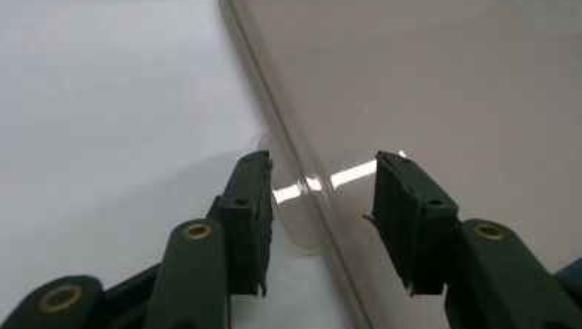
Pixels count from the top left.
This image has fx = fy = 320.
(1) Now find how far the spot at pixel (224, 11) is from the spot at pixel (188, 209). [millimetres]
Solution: I get 92 mm.
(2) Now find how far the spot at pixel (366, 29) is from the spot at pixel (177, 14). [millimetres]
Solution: I get 90 mm.
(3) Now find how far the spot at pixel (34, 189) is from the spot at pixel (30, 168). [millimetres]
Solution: I get 7 mm.
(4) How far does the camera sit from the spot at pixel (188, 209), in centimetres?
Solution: Maybe 10.5 cm.
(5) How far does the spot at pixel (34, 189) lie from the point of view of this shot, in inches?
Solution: Looks like 3.9 in.
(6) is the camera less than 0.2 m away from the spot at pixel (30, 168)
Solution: Yep
